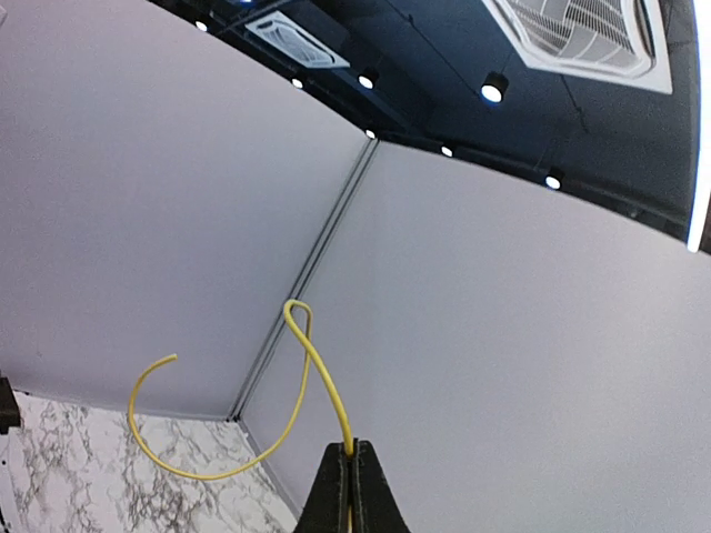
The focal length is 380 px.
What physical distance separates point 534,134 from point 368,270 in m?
3.429

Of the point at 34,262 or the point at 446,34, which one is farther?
the point at 446,34

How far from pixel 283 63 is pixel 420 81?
1.470m

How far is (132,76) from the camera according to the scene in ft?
2.133

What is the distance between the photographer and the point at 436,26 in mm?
2824

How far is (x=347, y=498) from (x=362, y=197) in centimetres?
99.1

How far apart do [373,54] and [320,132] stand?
3.138m

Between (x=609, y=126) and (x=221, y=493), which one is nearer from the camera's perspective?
(x=221, y=493)

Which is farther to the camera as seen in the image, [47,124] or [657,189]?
[657,189]

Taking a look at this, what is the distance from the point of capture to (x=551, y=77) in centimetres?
268.5

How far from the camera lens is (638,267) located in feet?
1.656

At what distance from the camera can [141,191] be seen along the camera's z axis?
0.761m

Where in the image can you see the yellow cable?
(320,372)

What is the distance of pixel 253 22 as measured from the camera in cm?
316.0

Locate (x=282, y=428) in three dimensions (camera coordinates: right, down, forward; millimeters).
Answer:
(-176, 456, 986)

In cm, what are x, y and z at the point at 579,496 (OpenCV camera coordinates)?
(37.5, 37.5, 45.7)

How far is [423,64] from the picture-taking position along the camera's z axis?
11.215 ft

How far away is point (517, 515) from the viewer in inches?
20.25
